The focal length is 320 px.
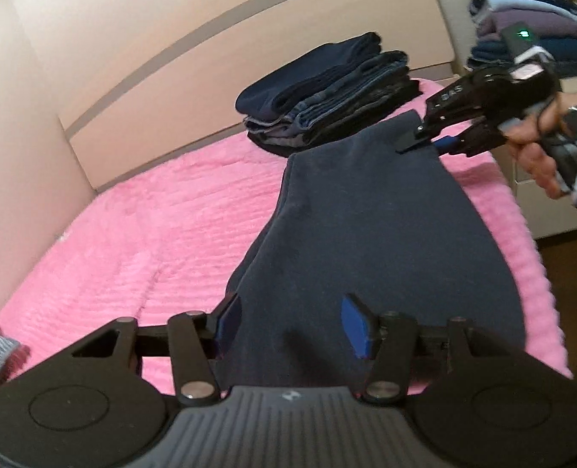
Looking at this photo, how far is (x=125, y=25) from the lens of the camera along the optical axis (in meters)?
0.890

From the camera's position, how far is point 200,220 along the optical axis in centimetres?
54.8

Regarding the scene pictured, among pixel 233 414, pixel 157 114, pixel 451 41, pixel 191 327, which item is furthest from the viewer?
pixel 157 114

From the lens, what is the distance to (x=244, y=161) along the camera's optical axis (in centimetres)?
70.1

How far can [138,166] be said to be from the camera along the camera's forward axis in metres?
1.245

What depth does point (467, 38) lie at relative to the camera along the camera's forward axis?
2.164 ft

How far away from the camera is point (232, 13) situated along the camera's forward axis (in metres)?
0.780

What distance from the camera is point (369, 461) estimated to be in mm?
42

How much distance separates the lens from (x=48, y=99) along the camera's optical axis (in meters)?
1.156

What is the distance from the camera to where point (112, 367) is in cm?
6.4

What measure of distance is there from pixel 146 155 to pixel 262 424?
4.385ft

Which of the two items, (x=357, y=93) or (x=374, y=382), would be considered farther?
(x=357, y=93)

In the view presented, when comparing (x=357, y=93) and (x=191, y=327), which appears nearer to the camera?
(x=191, y=327)

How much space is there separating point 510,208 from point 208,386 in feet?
1.038

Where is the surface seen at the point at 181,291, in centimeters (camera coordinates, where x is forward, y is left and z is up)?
(40.5, 14.3, -7.8)

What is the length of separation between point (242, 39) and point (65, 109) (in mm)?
1035

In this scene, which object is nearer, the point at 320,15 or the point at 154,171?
the point at 320,15

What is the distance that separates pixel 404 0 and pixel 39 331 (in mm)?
1195

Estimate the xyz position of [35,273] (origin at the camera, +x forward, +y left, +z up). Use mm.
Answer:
(902, 944, -155)

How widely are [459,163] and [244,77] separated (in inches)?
30.08

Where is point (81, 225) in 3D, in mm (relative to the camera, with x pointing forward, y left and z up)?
(1047, 808, 30)

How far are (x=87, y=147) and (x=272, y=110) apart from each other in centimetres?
119.1

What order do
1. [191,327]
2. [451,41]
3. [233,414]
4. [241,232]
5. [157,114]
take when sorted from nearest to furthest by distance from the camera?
[233,414] → [191,327] → [241,232] → [451,41] → [157,114]
